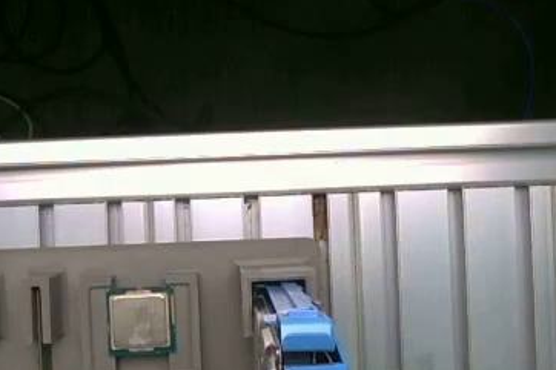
1. What width must the gripper clear to close on the processor chip at pixel (142, 329), in centimeters? Roughly is fine.
3 centimetres
2. distance camera the processor chip at pixel (142, 329)
[A] 67 centimetres
[B] 33 centimetres
[C] 17 centimetres
B
